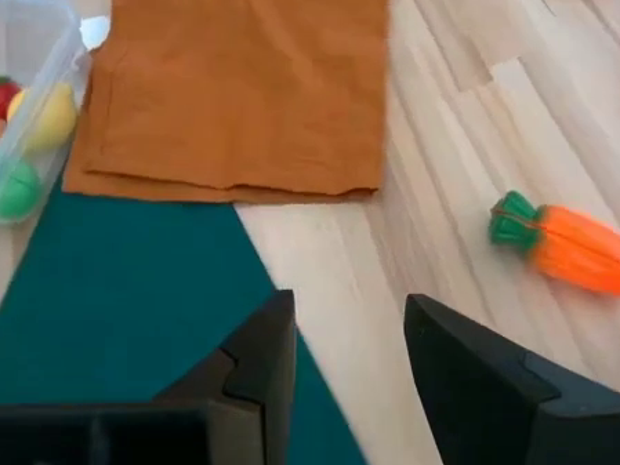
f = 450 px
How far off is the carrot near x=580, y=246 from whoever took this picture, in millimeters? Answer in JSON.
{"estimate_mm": 242}

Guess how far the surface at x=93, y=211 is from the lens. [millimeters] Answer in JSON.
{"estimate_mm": 319}

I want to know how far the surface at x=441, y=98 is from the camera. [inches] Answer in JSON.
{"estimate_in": 12.8}

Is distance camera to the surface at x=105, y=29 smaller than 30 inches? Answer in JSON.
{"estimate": true}

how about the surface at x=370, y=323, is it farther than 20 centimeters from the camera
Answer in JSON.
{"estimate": true}

